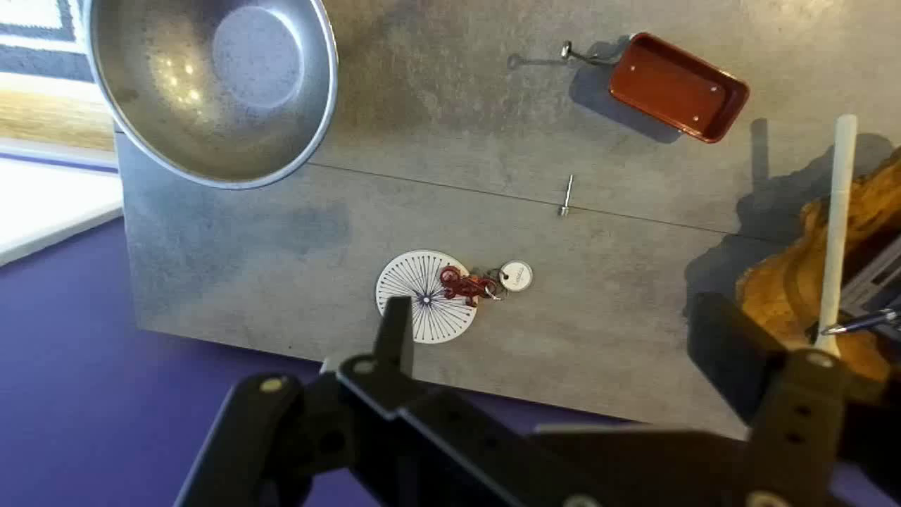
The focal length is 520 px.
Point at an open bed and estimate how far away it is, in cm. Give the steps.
Location: (680, 88)
Edges: (619, 60), (736, 118)
Size in the image = sqrt((736 - 619)^2 + (118 - 60)^2) = 131 px
Physical size ≈ 9.9 cm
Depth = focal length * physical size / size in the image = 520 * 9.9 / 131 = 39.3 cm
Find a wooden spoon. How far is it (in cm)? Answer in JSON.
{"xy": [838, 224], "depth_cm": 38.3}
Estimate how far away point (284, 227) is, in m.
0.518
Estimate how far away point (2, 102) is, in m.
1.289
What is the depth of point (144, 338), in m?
0.601
